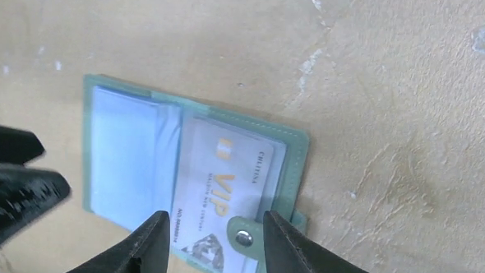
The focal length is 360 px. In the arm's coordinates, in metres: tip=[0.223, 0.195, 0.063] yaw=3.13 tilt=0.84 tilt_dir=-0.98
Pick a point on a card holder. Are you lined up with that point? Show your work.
Card holder: pixel (131, 150)
Going straight down, the gripper lands at: (266, 191)
Gap right in the picture: about -0.098 m
Gap up in the picture: about 0.014 m
Picture right, in the arm's axes = (cos(yaw), sin(yaw)) = (cos(3.13), sin(3.13)) = (-1.000, 0.012)
Picture up, in the arm's axes = (-sin(yaw), cos(yaw)) = (-0.012, -1.000)
Move = gap right * picture right + gap up * picture up = -0.098 * (-1.000, 0.012) + 0.014 * (-0.012, -1.000) = (0.098, -0.015) m
Goal = tip + move = (0.223, 0.195) + (0.098, -0.015) = (0.321, 0.180) m
Distance to move = sqrt(0.098^2 + (-0.015)^2) = 0.099 m
Lined up (within 0.02 m)? 0.099 >= 0.02, so no
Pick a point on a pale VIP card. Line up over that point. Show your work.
Pale VIP card: pixel (224, 156)
Going straight down, the gripper lands at: (266, 191)
Gap right in the picture: about -0.026 m
Gap up in the picture: about 0.016 m
Picture right, in the arm's axes = (cos(yaw), sin(yaw)) = (cos(3.13), sin(3.13)) = (-1.000, 0.012)
Picture up, in the arm's axes = (-sin(yaw), cos(yaw)) = (-0.012, -1.000)
Move = gap right * picture right + gap up * picture up = -0.026 * (-1.000, 0.012) + 0.016 * (-0.012, -1.000) = (0.026, -0.016) m
Goal = tip + move = (0.223, 0.195) + (0.026, -0.016) = (0.249, 0.179) m
Distance to move = sqrt(0.026^2 + (-0.016)^2) = 0.031 m
Lined up to begin with (within 0.02 m)? 0.031 >= 0.02, so no
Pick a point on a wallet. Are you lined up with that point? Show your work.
Wallet: pixel (190, 159)
Going straight down, the gripper lands at: (266, 191)
Gap right in the picture: about -0.050 m
Gap up in the picture: about 0.012 m
Picture right, in the arm's axes = (cos(yaw), sin(yaw)) = (cos(3.13), sin(3.13)) = (-1.000, 0.012)
Picture up, in the arm's axes = (-sin(yaw), cos(yaw)) = (-0.012, -1.000)
Move = gap right * picture right + gap up * picture up = -0.050 * (-1.000, 0.012) + 0.012 * (-0.012, -1.000) = (0.050, -0.013) m
Goal = tip + move = (0.223, 0.195) + (0.050, -0.013) = (0.273, 0.182) m
Distance to move = sqrt(0.050^2 + (-0.013)^2) = 0.052 m
Lined up (within 0.02 m)? 0.052 >= 0.02, so no
